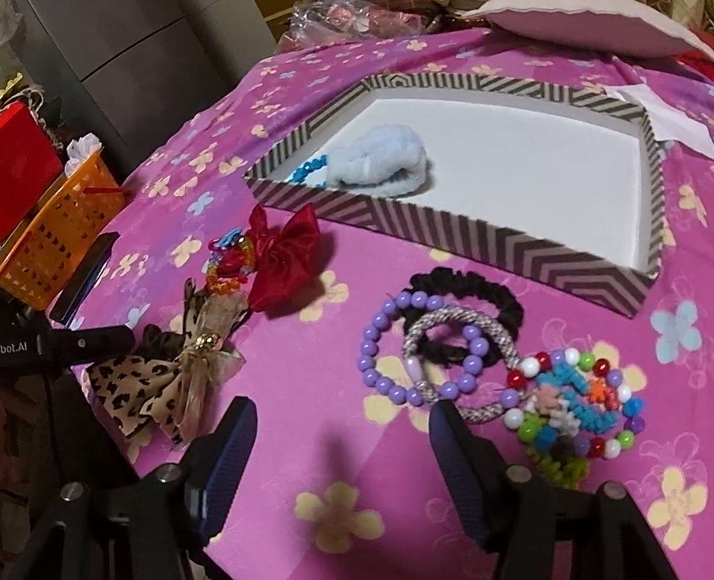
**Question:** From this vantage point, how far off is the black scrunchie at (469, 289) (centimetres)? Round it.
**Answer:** 19 cm

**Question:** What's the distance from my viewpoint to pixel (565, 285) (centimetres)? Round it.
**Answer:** 17 cm

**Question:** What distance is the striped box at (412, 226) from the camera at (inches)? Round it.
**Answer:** 9 in

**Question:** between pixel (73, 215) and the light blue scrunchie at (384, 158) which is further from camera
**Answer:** pixel (73, 215)

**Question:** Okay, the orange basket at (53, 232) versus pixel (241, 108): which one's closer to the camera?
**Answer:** the orange basket at (53, 232)

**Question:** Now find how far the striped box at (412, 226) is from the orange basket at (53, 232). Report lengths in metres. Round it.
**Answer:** 0.56 m

